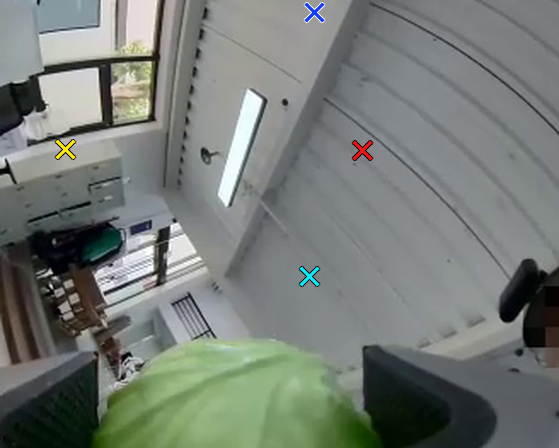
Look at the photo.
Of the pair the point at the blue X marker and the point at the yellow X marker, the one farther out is the point at the yellow X marker.
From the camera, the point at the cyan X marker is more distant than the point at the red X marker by 2.6 ft.
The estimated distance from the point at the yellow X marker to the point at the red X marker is 10.3 ft.
